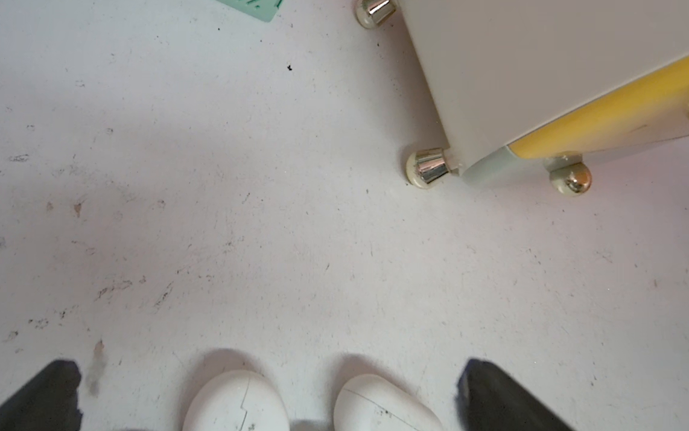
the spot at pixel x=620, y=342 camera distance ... 385mm.
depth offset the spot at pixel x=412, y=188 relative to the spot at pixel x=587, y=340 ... -58mm.
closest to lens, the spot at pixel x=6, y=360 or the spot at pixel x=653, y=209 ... The spot at pixel x=6, y=360.
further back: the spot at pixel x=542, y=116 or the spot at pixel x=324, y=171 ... The spot at pixel x=324, y=171.
